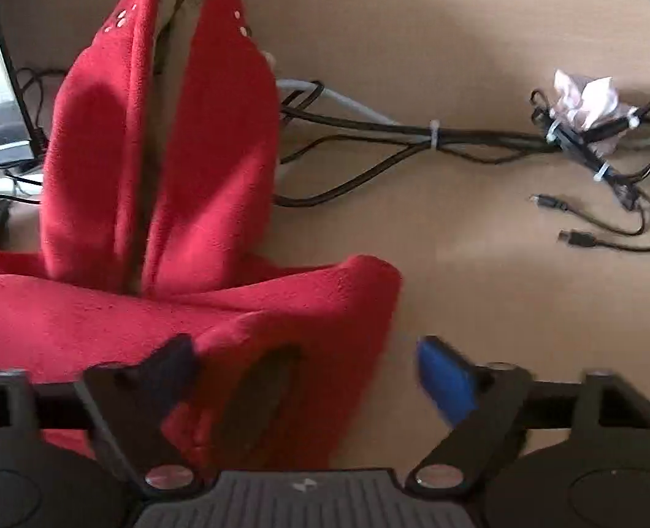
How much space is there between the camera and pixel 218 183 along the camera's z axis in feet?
0.93

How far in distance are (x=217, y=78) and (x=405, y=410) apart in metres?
0.23

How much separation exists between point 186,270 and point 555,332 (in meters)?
0.22

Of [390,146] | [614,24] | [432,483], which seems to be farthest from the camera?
[390,146]

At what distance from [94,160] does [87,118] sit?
0.03m

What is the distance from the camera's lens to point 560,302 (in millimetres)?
238

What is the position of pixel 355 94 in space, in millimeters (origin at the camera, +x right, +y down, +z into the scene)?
(27, -141, 363)

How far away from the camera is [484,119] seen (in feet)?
1.12

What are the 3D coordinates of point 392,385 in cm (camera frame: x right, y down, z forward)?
(3.4, 6.2, 22.5)

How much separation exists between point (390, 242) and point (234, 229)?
10.0cm

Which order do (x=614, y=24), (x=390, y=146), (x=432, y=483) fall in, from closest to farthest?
(x=432, y=483) < (x=614, y=24) < (x=390, y=146)

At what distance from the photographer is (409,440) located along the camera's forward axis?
0.20 m

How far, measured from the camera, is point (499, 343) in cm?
22.9

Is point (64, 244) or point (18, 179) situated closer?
point (64, 244)

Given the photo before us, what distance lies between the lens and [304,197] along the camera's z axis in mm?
336

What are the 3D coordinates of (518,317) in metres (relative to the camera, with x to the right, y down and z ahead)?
(0.107, 0.031, 0.237)

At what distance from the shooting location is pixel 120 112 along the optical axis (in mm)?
262

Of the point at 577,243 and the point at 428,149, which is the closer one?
the point at 577,243

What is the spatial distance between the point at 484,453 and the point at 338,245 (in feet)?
0.79

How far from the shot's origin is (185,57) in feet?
0.86

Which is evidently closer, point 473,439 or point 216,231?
point 473,439

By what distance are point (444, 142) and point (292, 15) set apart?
16.0 cm

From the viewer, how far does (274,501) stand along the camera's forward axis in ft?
0.18
